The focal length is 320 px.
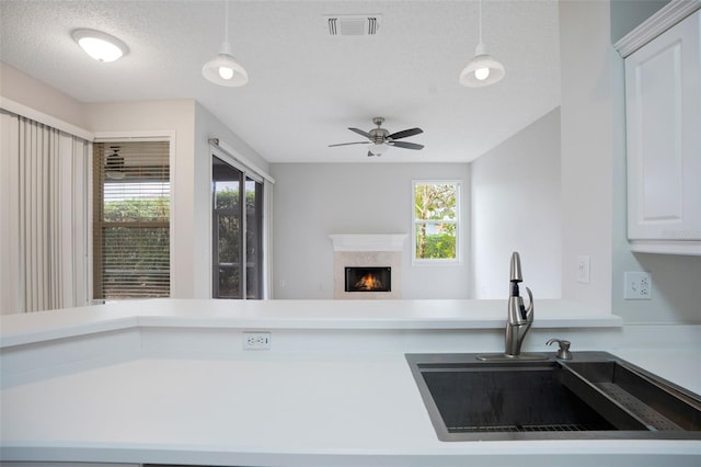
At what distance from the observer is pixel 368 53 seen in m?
2.38

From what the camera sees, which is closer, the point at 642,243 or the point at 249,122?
the point at 642,243

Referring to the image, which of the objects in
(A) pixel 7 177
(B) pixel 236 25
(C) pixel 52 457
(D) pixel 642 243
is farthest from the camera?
(A) pixel 7 177

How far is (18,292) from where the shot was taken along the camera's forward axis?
8.58 ft

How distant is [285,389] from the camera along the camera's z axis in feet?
3.17

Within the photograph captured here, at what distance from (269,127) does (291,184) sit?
2043 millimetres

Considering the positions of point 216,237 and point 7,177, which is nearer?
point 7,177

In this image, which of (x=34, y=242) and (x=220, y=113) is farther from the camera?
(x=220, y=113)

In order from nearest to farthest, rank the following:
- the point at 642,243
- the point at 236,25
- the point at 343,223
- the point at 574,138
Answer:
the point at 642,243 → the point at 574,138 → the point at 236,25 → the point at 343,223

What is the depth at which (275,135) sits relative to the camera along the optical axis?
4.43 metres

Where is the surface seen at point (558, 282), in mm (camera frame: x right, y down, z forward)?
(2118, 497, 3266)

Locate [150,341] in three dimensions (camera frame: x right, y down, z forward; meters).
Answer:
(-0.77, 0.42, 1.24)

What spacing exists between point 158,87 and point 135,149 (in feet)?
2.48

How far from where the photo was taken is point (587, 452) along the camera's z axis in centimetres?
68

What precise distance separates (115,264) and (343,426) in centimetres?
357

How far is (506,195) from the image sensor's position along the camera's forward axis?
446 centimetres

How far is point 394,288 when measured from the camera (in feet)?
19.5

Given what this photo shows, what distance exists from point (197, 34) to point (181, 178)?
1.50 meters

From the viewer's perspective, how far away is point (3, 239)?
8.30 feet

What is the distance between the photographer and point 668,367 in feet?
3.63

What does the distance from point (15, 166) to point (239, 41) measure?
7.01 feet

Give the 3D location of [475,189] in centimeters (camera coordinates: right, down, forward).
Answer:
(223, -79, 570)

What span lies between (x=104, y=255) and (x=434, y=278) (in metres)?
5.00
